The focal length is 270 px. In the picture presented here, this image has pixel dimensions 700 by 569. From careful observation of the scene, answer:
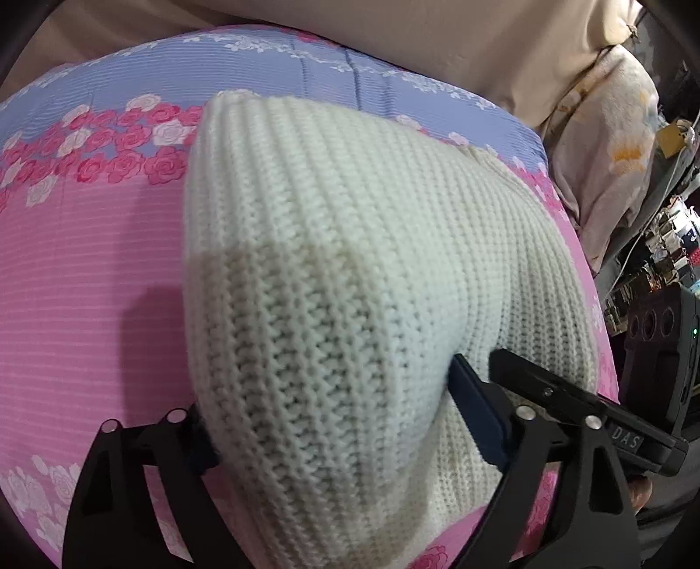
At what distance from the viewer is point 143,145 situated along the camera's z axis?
0.422 feet

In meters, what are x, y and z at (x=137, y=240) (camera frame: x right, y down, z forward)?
(-0.110, -0.024, 0.108)

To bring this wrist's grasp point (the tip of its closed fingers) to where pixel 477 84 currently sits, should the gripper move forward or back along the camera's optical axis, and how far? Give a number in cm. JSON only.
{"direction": "forward", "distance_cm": 24.8}

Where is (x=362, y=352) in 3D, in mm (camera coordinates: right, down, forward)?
(3, 16, 65)

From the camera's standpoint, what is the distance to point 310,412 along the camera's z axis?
6.0 cm

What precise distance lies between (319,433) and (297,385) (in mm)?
14

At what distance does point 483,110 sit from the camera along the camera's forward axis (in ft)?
1.219

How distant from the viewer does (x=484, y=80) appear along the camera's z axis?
1.208ft

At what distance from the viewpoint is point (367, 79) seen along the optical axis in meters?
0.273

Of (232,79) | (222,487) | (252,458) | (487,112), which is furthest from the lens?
(487,112)

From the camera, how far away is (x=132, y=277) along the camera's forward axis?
100mm

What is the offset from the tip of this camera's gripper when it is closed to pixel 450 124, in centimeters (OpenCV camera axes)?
(14.2, -25.9, 17.4)

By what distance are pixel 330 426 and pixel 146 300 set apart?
0.333 feet

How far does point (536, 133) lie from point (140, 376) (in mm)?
806

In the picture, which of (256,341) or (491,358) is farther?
(491,358)

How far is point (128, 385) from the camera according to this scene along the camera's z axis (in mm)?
82

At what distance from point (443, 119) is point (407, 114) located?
0.248 ft

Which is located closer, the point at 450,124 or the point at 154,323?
the point at 154,323

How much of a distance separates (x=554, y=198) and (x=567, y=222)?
5.8cm

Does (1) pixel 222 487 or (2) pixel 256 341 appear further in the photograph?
(1) pixel 222 487

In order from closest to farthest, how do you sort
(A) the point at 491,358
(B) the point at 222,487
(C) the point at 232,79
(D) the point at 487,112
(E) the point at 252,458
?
(E) the point at 252,458
(B) the point at 222,487
(A) the point at 491,358
(C) the point at 232,79
(D) the point at 487,112

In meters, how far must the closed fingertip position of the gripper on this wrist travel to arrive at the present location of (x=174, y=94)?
0.260

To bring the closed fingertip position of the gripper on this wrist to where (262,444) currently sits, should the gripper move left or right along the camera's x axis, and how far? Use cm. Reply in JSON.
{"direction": "left", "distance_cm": 2.1}

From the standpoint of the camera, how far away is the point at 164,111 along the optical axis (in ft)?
0.479

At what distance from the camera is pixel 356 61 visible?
0.298 meters

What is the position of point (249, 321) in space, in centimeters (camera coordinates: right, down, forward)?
(-2.4, 0.8, 6.1)

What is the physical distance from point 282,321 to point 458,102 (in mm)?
480
